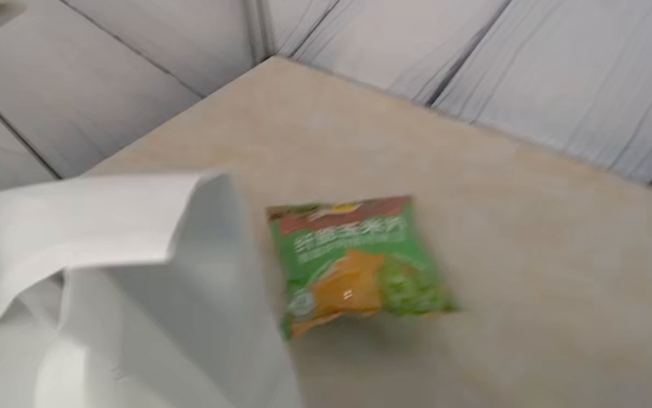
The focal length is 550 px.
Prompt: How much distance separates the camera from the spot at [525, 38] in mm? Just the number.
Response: 567

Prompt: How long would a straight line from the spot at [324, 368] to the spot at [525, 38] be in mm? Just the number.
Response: 350

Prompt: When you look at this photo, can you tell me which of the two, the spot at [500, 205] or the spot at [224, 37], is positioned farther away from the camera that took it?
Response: spot at [224, 37]

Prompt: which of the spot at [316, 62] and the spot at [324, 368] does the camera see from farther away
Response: spot at [316, 62]

